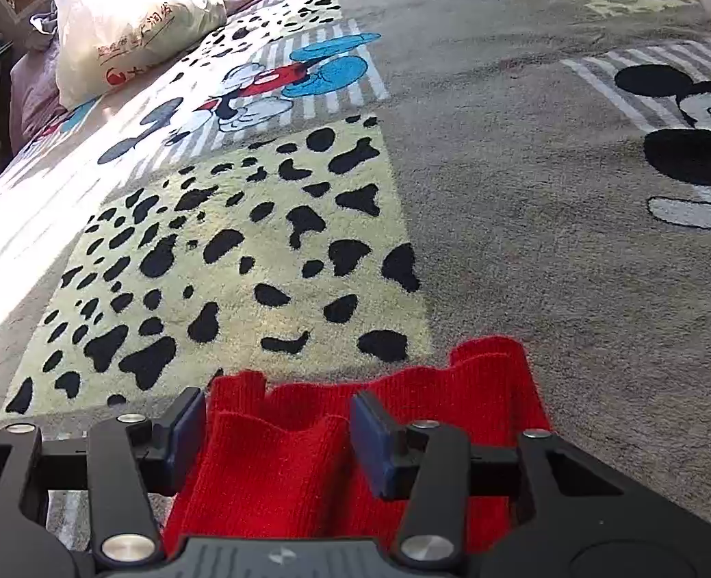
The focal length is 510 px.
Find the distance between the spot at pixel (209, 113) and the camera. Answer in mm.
539 mm
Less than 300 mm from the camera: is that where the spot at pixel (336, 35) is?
no
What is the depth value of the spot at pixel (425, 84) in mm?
418 mm
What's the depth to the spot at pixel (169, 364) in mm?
277 mm
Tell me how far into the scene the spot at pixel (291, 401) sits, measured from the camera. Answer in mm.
225 mm
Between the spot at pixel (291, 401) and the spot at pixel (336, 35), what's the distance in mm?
521 mm
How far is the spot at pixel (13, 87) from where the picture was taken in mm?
1044 mm
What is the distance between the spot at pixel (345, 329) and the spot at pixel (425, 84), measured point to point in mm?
263 mm
